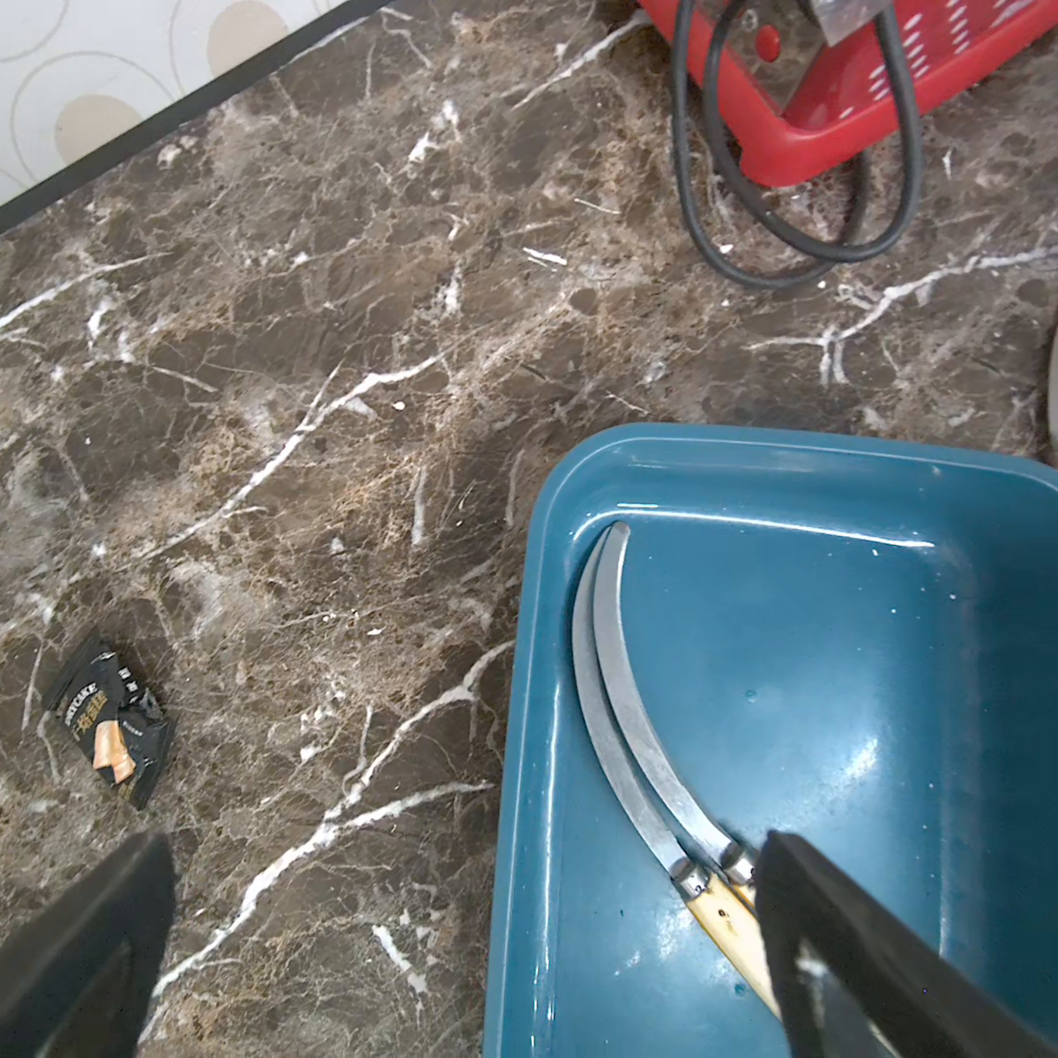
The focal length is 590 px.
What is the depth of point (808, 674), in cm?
30.5
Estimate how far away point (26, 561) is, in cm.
34.1
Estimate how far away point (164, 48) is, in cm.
37.0
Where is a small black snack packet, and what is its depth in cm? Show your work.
Pixel: (106, 707)
Opposite edges: (64, 664), (161, 772)
Span in the image = √((161 − 64)² + (772 − 664)²) = 145 px
Real span ≈ 7.8 cm
Depth = focal length × real span ÷ span in the image = 590 × 7.8 ÷ 145 = 31.7 cm
